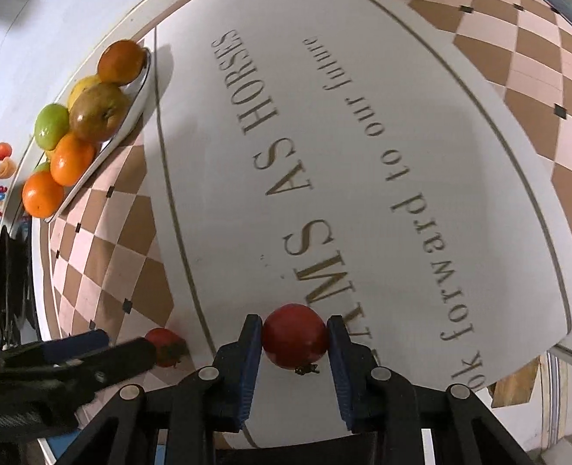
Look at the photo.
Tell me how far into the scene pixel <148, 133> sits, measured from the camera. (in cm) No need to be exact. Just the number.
22

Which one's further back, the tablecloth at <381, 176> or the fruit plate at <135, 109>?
fruit plate

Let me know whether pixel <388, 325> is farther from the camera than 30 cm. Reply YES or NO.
NO.

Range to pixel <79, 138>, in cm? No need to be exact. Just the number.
21

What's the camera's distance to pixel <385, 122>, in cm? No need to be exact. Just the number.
15

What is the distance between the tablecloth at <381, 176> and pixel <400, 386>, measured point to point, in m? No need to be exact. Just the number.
0.11

